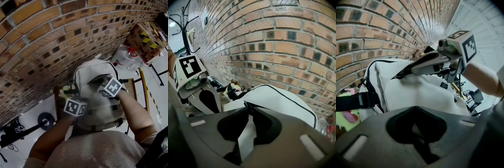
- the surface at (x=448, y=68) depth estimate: 13 cm
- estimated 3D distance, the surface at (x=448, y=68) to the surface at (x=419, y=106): 12 cm
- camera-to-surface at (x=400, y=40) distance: 31 cm
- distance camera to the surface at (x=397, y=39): 27 cm
